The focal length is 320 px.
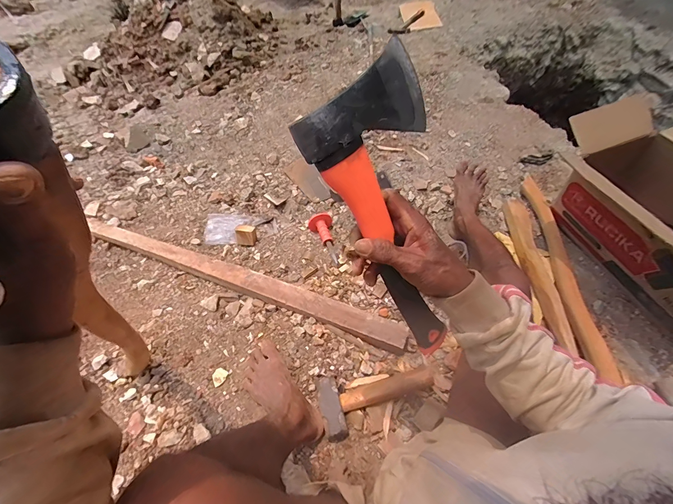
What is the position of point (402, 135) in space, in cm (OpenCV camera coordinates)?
(25.3, -44.7, 121.7)

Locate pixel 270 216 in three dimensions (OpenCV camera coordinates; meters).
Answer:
(-0.220, -0.119, 1.057)

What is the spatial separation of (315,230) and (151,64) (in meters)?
1.495

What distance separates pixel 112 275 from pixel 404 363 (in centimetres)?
85.0

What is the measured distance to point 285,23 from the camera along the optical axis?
193.7 centimetres

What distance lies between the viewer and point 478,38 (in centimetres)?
156.0

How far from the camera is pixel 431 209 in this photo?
1.049 m

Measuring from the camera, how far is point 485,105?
130.5 centimetres

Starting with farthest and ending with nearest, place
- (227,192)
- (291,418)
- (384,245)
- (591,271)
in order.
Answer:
(227,192) → (591,271) → (291,418) → (384,245)

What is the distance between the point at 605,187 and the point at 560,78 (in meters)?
1.606

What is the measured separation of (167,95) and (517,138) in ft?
5.220

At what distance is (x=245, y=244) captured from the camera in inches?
37.76

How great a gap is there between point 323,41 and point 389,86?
1.759m

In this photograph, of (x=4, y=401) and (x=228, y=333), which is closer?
(x=4, y=401)

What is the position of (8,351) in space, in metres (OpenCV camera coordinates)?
(-0.200, 0.061, 0.193)

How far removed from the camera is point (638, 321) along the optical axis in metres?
0.831

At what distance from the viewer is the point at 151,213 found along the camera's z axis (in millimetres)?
1092

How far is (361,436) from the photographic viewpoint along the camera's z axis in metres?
0.640

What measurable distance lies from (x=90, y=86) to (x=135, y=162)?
2.832ft

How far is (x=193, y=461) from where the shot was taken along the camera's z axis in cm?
28.7

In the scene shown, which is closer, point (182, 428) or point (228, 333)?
point (182, 428)

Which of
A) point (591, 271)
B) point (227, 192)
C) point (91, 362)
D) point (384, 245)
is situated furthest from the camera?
point (227, 192)
